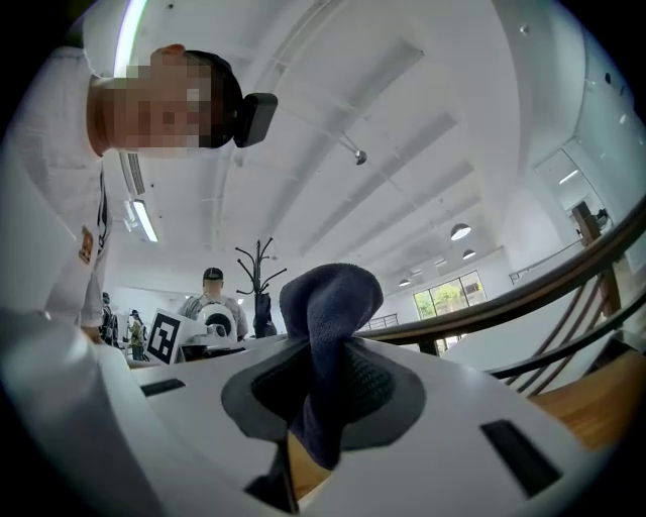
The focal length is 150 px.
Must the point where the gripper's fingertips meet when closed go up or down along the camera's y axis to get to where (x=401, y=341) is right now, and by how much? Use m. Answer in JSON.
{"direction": "down", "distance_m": 0.253}

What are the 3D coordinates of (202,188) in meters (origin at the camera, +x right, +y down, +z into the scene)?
(-2.586, -1.606, 2.557)

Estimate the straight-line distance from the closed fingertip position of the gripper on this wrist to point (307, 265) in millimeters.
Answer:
6044

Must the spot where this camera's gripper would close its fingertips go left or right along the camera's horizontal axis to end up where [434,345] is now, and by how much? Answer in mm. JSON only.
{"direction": "right", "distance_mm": 400}

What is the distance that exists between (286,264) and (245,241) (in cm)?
176.3

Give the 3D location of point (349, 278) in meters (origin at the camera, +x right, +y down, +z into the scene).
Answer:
(0.019, 0.011, 0.109)

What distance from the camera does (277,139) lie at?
7.446ft

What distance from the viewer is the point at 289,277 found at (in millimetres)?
5649

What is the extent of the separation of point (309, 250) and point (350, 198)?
8.187 feet

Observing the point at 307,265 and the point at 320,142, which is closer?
the point at 320,142

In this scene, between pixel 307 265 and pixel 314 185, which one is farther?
pixel 307 265

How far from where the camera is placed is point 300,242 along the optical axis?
5188mm

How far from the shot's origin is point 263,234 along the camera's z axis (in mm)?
4396

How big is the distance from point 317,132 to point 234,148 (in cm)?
154.4

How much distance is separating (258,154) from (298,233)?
8.637 ft

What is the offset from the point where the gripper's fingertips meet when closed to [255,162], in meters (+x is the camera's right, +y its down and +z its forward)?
(-1.319, -2.039, 2.416)

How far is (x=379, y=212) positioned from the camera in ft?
14.598

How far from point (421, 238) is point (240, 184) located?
6.209m

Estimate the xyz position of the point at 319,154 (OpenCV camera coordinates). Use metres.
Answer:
(-0.087, -2.238, 2.759)

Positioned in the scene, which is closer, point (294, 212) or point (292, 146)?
point (292, 146)

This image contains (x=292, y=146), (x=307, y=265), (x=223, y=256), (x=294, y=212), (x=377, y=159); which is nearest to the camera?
(x=292, y=146)

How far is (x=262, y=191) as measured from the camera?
3159 millimetres

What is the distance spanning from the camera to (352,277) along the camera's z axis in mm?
110

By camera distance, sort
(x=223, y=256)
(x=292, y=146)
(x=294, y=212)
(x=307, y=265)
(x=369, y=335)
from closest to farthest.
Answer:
1. (x=369, y=335)
2. (x=292, y=146)
3. (x=294, y=212)
4. (x=223, y=256)
5. (x=307, y=265)

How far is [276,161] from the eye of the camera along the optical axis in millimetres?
2642

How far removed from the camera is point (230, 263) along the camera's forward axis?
15.310 feet

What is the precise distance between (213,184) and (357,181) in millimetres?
3315
